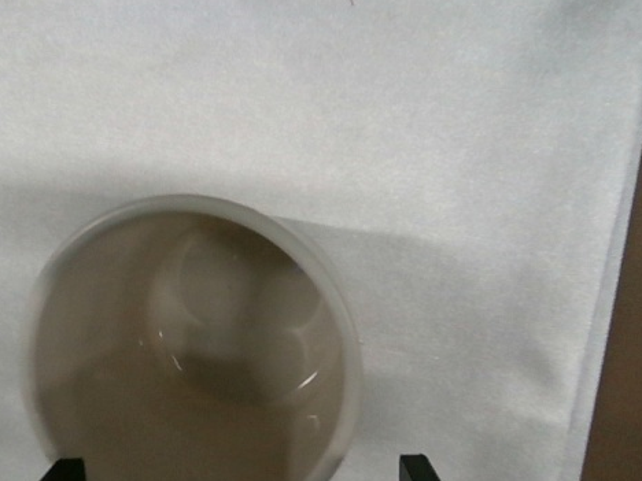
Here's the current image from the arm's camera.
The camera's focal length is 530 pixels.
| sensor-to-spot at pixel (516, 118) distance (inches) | 8 |
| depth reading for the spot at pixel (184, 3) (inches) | 8 |
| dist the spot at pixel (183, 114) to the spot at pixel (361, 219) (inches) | 3 |
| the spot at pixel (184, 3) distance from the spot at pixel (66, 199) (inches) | 4 |
